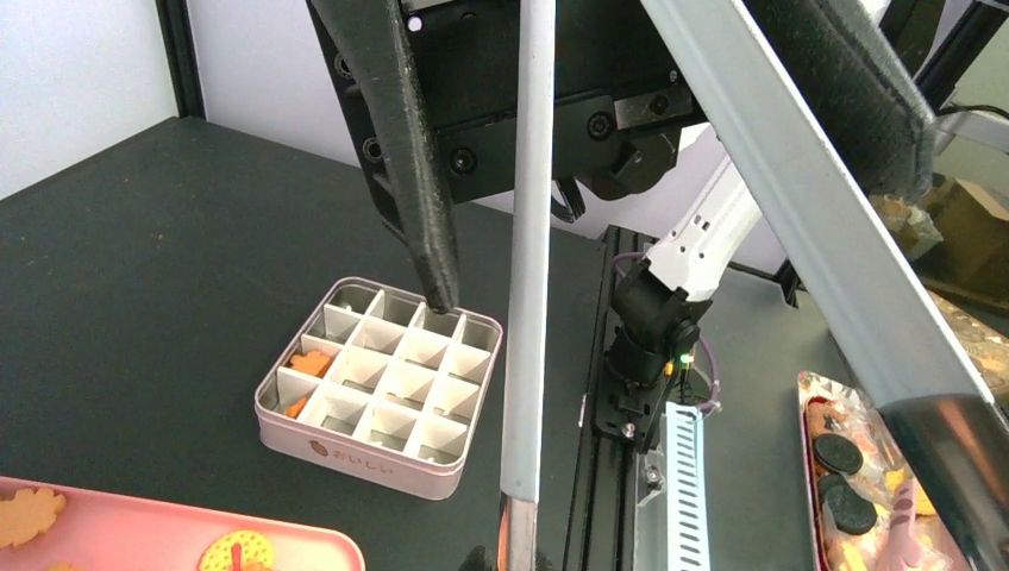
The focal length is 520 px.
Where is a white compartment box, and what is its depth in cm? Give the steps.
Location: (383, 425)
Edges: (283, 353), (478, 414)
Span in the image = √((478 − 283)² + (414 − 353)²) = 204 px
True span ≈ 18.6 cm
Distance = focal length × true span ÷ span in the image = 520 × 18.6 ÷ 204 = 47.4 cm
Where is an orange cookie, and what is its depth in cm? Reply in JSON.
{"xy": [30, 512], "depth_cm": 35.9}
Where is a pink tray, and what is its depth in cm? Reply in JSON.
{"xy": [117, 532], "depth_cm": 37.0}
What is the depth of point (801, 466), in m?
0.551
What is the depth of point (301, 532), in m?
0.392
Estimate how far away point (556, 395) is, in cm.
55.8
